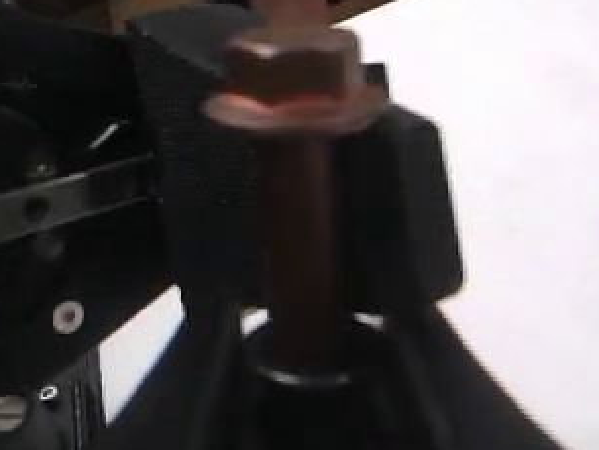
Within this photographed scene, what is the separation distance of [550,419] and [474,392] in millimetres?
318

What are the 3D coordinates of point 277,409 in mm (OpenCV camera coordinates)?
(-2, 20, 108)

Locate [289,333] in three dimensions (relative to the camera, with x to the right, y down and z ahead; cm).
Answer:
(-0.1, 1.2, 10.9)

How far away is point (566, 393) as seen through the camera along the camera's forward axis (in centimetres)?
40.2

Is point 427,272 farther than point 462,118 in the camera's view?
No

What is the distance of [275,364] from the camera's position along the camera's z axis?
0.109 m

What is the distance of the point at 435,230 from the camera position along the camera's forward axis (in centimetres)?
11.2

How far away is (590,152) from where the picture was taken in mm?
514

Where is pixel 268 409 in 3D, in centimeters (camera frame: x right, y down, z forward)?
(-0.3, 2.0, 10.8)

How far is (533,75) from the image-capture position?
0.586 meters

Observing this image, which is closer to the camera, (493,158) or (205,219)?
(205,219)

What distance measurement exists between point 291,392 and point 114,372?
0.407 meters

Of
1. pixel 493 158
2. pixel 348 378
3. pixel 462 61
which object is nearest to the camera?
pixel 348 378

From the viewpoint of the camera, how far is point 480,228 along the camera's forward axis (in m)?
0.495

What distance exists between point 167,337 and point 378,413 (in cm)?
41.0

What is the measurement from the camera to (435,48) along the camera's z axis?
646mm

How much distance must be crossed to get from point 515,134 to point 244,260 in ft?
1.401

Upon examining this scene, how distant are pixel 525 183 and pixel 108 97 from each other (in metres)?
0.367

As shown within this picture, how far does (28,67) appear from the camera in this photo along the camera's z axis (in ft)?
0.555

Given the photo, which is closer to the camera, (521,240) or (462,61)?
(521,240)

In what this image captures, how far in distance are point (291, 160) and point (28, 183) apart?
3.16 inches

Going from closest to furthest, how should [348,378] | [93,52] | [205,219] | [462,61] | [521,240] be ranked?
[348,378] < [205,219] < [93,52] < [521,240] < [462,61]

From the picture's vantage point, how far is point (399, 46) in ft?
2.174
